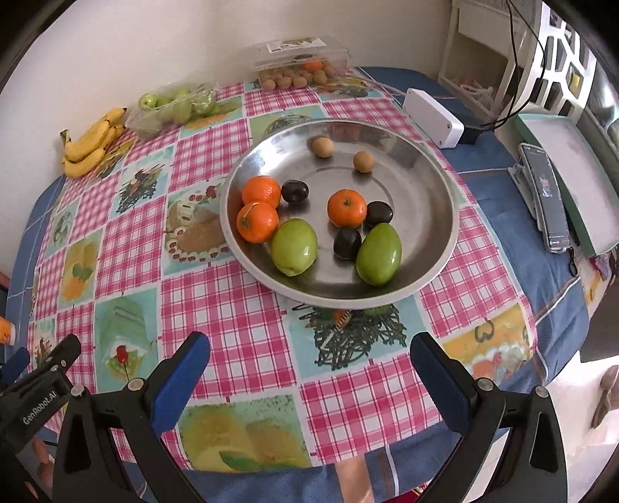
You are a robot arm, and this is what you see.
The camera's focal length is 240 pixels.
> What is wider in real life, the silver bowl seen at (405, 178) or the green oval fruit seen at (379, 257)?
the silver bowl
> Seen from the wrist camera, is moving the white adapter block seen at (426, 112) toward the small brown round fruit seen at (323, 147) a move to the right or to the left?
left
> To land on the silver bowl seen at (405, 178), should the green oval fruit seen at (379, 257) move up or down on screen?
up
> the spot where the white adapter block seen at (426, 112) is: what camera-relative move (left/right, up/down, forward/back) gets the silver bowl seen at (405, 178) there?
right: 0.064 meters, up: 0.126 meters, forward: 0.022 meters
